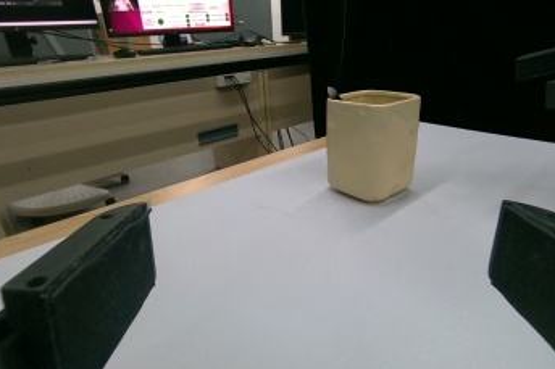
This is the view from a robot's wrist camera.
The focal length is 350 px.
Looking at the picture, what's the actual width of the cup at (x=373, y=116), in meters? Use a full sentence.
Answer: The cup at (x=373, y=116) has a width of 0.098 meters.
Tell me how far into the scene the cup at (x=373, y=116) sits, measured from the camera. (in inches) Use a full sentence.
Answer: The cup at (x=373, y=116) sits 13.7 inches from the camera.
